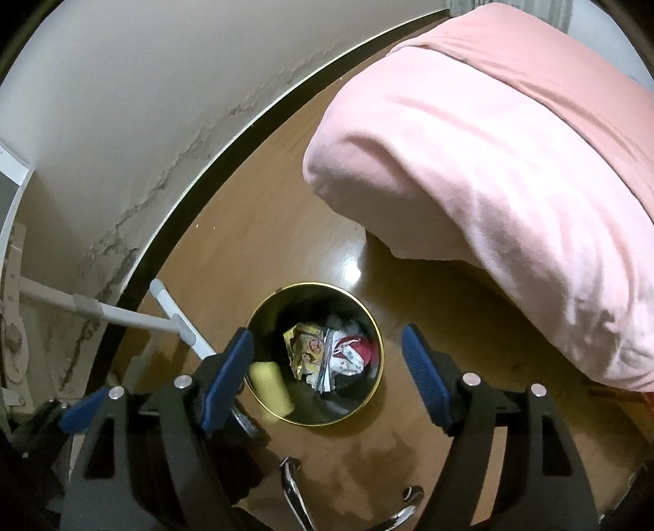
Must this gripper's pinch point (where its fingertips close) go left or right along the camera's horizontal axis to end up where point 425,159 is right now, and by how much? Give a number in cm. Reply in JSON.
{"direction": "right", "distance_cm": 9.7}

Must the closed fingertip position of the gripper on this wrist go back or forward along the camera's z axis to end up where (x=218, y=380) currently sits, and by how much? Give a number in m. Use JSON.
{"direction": "back", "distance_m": 0.053}

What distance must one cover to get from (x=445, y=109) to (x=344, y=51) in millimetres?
1072

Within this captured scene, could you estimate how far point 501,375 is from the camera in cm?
51.6

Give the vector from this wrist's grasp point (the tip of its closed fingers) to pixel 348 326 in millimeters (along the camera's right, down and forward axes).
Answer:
(48, 101, 448)

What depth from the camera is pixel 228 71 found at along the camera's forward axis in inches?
23.22

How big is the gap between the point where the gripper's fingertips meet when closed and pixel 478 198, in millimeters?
193

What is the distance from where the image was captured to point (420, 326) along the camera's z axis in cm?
60.8

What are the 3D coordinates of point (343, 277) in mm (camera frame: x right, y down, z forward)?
(44, 25, 685)

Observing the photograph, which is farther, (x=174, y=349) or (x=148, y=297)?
(x=148, y=297)

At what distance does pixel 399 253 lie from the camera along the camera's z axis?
404mm

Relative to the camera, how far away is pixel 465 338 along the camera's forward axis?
0.57 m

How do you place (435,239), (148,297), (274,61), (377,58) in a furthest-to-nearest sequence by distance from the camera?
1. (377,58)
2. (148,297)
3. (274,61)
4. (435,239)

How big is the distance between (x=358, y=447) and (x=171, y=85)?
3.733 ft

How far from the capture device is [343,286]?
0.68 meters

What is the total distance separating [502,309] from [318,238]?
22.57 inches

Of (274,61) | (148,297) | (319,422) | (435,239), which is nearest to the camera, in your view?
(435,239)

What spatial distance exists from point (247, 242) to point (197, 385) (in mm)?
747

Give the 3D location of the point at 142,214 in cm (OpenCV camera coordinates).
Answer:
(-62.1, -17.9, 66.4)

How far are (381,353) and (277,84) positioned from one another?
99.0cm

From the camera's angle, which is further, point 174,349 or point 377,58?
point 377,58

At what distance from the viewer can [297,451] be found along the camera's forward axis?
1.838ft

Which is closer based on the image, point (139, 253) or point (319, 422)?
point (319, 422)

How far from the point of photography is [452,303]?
0.61 m

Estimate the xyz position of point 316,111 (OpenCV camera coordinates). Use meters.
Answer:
(-0.047, -0.660, 0.917)

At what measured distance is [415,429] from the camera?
526 mm

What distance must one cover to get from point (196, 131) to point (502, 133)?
0.84 meters
